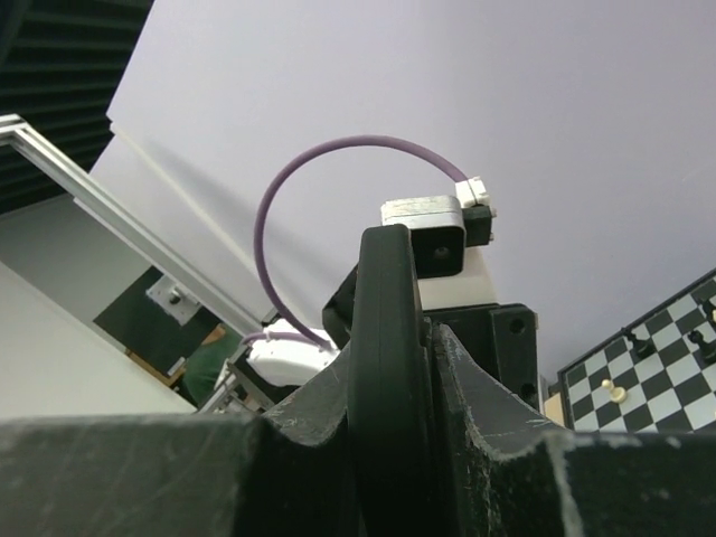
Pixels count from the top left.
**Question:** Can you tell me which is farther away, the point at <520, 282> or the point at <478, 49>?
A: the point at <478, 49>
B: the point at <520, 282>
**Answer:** B

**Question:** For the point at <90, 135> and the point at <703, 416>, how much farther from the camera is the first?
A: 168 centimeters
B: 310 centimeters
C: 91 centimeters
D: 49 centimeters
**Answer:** B

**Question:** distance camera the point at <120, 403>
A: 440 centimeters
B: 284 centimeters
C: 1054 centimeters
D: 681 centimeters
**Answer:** B

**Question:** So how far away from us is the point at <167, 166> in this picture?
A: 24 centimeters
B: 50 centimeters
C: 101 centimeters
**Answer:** C

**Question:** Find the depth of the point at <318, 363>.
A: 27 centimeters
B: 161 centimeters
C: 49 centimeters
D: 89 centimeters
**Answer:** C

